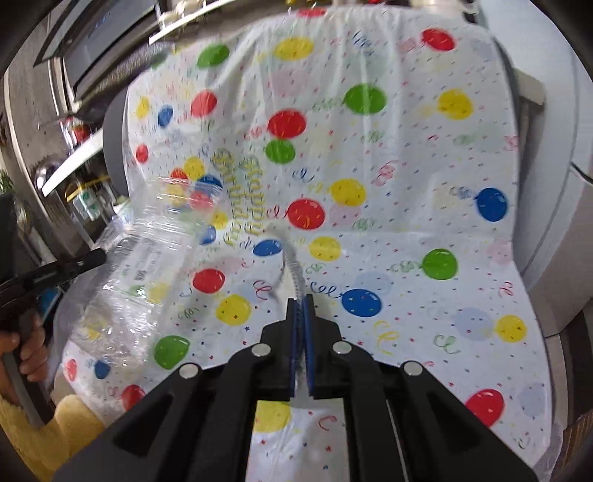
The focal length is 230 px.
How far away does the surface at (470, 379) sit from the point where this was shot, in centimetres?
About 14.0 cm from the camera.
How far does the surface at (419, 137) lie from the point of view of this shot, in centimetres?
The depth is 22.7 cm.
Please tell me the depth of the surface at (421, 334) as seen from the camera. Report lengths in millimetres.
About 194 mm from the camera.
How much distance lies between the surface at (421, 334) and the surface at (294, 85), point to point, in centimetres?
I'd say 32.7 cm.
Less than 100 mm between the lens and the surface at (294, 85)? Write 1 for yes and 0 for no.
0
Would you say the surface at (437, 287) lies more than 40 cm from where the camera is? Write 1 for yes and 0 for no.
0
